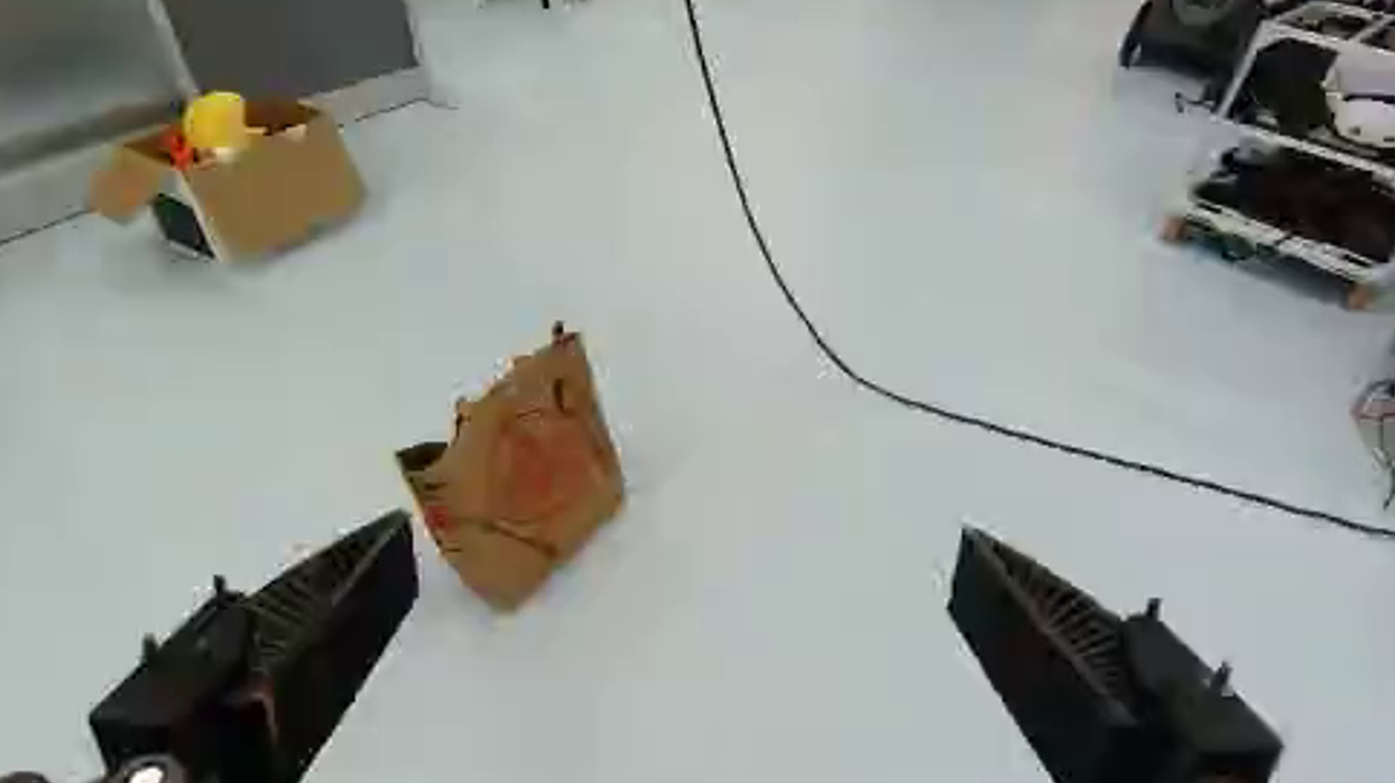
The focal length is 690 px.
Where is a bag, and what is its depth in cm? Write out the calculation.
Position in the image: (521, 475)
Edge pixels: (436, 546), (602, 415)
Apparent size = √((602 - 436)² + (546 - 415)²) = 211 px
Real size ≈ 35.2 cm
Distance = focal length · real size / apparent size = 690 · 35.2 / 211 = 115.1 cm
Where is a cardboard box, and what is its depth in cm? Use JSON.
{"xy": [249, 189], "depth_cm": 193.5}
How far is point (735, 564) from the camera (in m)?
1.254
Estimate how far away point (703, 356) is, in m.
1.722
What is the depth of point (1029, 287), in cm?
195.9
